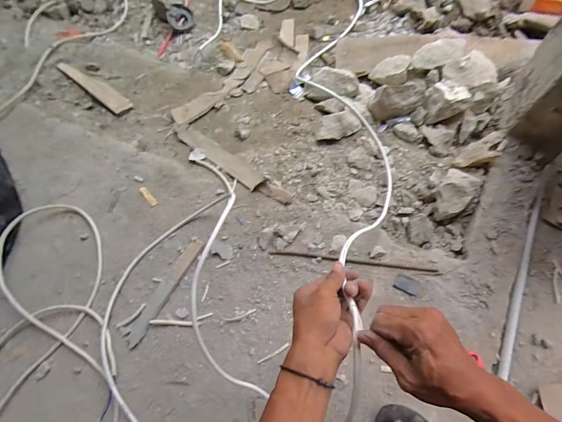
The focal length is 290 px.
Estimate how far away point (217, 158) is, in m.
0.742
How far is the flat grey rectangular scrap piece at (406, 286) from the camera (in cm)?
61.1
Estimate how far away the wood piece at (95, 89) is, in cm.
86.8
